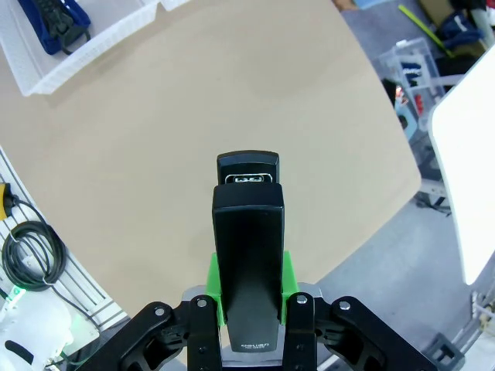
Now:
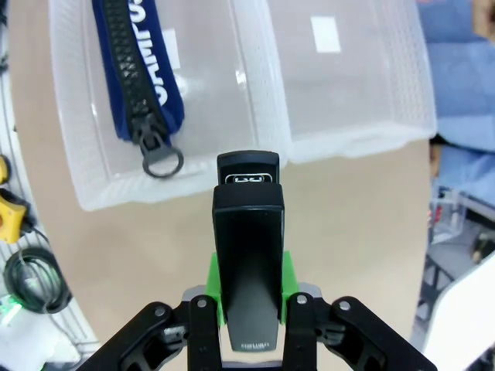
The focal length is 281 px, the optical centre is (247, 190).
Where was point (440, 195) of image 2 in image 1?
[410, 83]
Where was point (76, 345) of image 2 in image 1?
[90, 317]
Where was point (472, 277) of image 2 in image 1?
[453, 99]
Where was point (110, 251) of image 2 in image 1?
[65, 154]
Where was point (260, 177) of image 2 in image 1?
moved
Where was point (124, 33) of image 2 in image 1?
out of view
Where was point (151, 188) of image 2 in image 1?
[69, 58]
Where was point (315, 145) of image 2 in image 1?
out of view
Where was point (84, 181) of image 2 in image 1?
[25, 81]
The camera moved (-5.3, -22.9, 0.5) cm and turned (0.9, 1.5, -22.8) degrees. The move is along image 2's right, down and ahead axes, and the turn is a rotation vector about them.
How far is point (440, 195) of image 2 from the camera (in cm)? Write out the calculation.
Same point in image 1: (410, 83)
Lens distortion: too large to triangulate
Depth ≈ 144.9 cm
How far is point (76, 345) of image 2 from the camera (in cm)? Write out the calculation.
Same point in image 1: (90, 317)
Lens distortion: too large to triangulate
Depth ≈ 49.6 cm
